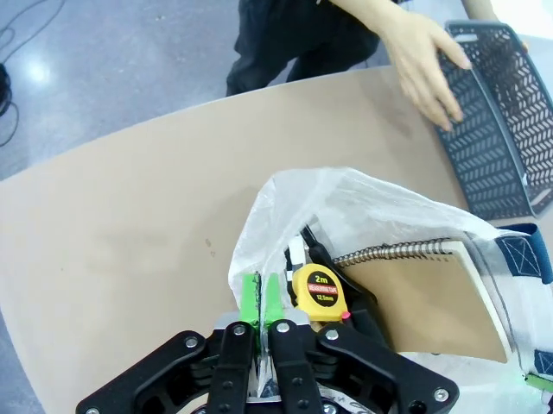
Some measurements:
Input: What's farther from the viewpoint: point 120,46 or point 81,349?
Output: point 120,46
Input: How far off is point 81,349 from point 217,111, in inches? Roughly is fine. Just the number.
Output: 14
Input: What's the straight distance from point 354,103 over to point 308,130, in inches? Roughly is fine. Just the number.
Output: 3
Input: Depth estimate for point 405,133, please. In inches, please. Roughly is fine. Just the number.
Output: 17
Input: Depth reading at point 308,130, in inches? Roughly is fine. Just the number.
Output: 16
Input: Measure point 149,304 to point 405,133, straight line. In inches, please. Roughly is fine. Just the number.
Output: 16
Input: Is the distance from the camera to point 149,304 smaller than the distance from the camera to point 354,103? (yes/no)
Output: Yes
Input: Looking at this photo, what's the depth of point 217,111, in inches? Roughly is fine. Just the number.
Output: 15
